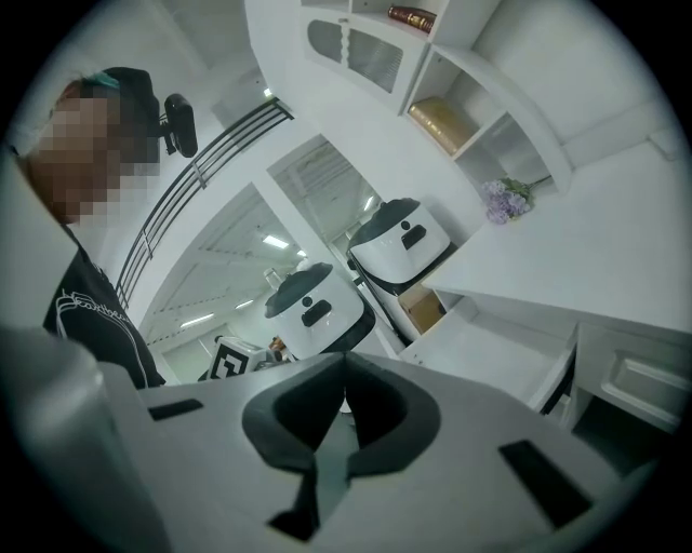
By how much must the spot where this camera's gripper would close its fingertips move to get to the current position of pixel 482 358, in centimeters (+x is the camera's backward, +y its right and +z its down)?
(-19.7, 34.5, 15.2)

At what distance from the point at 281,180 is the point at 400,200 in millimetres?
2040

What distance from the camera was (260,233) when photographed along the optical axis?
10.060 feet

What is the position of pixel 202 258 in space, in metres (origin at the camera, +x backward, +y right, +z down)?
(-2.119, -2.267, -0.257)

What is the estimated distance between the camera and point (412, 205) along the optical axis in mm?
870

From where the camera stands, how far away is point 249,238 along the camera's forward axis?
2924 millimetres

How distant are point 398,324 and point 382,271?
16.63 inches

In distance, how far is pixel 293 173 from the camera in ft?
6.841

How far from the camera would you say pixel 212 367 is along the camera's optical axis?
0.530ft

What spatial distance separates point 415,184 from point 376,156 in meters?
0.418

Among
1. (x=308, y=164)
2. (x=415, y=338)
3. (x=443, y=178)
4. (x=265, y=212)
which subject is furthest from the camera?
(x=265, y=212)

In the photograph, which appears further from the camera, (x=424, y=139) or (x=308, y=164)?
(x=308, y=164)

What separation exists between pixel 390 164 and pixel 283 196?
3.734 ft

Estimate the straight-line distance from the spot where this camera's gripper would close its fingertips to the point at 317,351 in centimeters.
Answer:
79.7

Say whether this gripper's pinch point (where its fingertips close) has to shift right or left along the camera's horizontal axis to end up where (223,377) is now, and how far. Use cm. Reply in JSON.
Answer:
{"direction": "left", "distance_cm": 14.6}

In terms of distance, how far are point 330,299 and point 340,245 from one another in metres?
5.112

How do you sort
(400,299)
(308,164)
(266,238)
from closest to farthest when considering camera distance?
(400,299)
(308,164)
(266,238)

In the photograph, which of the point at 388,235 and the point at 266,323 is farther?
the point at 266,323

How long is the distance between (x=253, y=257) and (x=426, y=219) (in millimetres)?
3804

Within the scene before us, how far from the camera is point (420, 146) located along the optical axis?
74.5 cm

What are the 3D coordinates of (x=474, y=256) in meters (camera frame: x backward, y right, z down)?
(-0.359, 0.336, -0.047)

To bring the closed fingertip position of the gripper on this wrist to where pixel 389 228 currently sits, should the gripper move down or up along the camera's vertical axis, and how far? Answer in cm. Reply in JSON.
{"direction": "up", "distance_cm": 30.2}

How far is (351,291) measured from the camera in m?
0.960

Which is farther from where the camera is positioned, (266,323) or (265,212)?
(266,323)

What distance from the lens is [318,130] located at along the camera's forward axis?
1.548 metres

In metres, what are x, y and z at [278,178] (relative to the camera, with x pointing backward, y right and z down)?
(-2.065, -0.958, -1.387)

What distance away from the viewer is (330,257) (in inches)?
64.83
